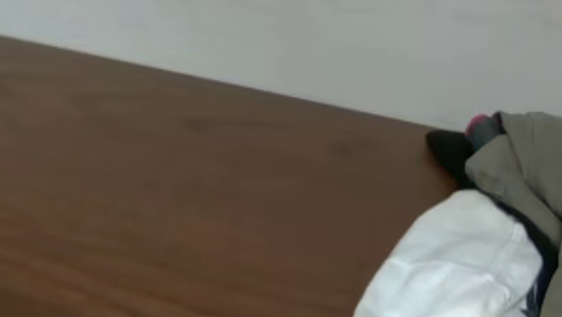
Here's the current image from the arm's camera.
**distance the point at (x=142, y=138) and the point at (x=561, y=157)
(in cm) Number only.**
32.8

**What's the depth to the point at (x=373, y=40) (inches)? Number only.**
23.0

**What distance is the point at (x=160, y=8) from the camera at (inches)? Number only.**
23.7

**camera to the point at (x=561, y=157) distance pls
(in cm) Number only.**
46.1

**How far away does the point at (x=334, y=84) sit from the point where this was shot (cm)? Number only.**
61.3

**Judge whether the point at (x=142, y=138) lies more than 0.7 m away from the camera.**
Nope.

